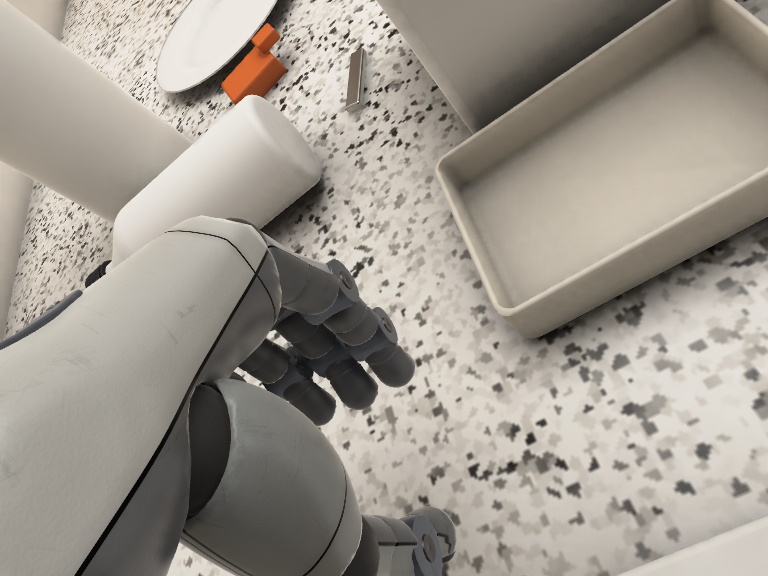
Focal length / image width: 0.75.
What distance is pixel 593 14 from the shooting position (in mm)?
269

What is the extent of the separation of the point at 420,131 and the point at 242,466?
0.290m

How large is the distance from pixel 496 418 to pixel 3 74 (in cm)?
36.7

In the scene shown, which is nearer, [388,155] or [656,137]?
[656,137]

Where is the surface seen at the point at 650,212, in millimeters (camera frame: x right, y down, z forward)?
(112, -32, 244)

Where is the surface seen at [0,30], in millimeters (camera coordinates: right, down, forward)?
(-241, -162, 366)

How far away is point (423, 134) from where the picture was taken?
1.146 feet

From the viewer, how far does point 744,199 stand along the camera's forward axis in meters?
0.205

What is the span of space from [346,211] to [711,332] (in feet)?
0.701

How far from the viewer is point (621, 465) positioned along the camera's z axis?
0.696 ft

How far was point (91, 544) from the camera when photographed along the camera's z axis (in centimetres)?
6.9

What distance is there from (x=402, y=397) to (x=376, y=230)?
10.5 centimetres

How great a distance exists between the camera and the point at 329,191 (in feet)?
1.237

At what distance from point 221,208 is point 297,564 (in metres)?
0.282

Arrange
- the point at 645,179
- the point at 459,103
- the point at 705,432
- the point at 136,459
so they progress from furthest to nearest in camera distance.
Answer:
the point at 459,103
the point at 645,179
the point at 705,432
the point at 136,459

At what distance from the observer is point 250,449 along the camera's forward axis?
95mm

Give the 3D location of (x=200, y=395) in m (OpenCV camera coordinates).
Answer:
(-0.031, 0.018, 0.097)

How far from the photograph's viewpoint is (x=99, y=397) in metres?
0.079

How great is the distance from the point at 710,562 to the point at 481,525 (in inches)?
3.50

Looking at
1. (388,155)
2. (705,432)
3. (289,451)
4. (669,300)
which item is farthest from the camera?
(388,155)

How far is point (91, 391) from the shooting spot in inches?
3.09

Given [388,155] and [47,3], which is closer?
[388,155]

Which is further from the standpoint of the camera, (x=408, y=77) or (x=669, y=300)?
(x=408, y=77)
